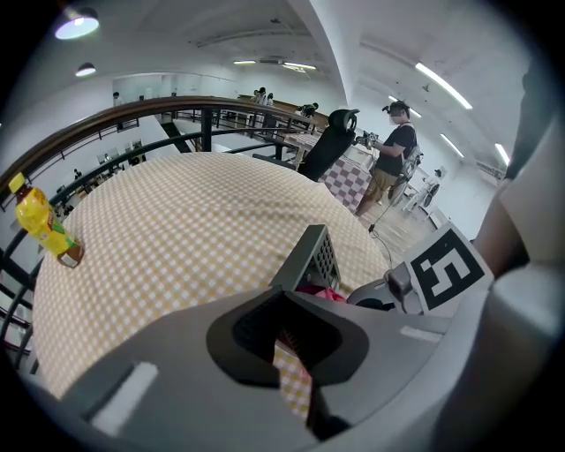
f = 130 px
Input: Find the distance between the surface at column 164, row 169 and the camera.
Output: Roughly 36.1 centimetres.
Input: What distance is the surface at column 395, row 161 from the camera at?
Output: That's 122.5 centimetres.
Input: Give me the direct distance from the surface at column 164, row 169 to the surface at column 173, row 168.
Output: I get 3.3 centimetres.
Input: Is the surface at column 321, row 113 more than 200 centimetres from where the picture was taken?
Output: yes
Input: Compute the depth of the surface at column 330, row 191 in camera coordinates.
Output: Depth: 144.4 centimetres.
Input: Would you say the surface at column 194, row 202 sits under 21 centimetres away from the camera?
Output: no
